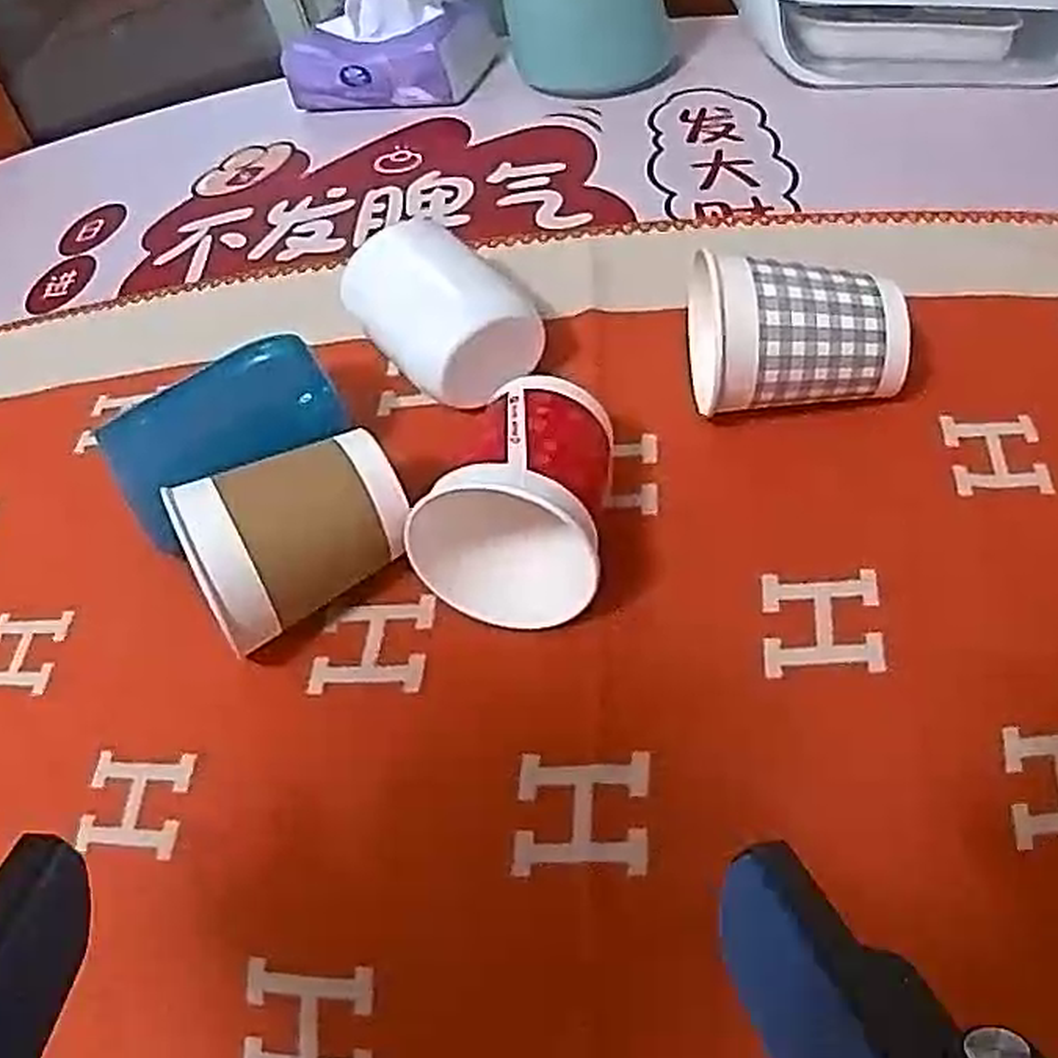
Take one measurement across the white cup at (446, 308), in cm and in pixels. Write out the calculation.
Actual size ≈ 6.6 cm
Endpoints: (391, 364), (491, 265)
Apparent size = √((491 − 391)² + (364 − 265)²) = 141 px
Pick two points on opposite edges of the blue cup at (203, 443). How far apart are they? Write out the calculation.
Actual size ≈ 10.4 cm
Endpoints: (125, 502), (316, 359)
Apparent size = √((316 − 125)² + (502 − 359)²) = 239 px
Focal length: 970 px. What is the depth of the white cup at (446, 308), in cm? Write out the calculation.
Distance = focal length × actual size ÷ apparent size = 970 × 6.6 ÷ 141 = 45.4 cm
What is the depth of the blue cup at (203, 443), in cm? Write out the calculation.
Distance = focal length × actual size ÷ apparent size = 970 × 10.4 ÷ 239 = 42.2 cm
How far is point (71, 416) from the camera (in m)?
0.53
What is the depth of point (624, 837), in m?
0.32
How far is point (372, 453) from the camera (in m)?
0.37
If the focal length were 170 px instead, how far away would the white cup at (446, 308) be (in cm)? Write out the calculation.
Distance = focal length × actual size ÷ apparent size = 170 × 6.6 ÷ 141 = 8.0 cm
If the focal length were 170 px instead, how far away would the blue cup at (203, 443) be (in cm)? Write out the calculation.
Distance = focal length × actual size ÷ apparent size = 170 × 10.4 ÷ 239 = 7.4 cm
